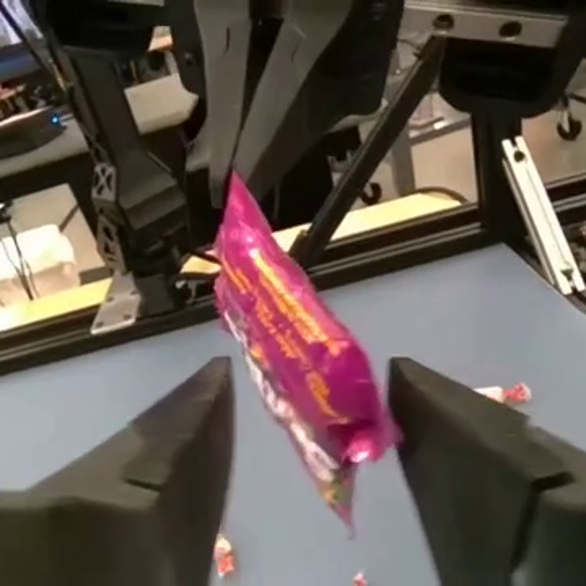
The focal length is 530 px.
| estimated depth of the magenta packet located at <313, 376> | 4 in |
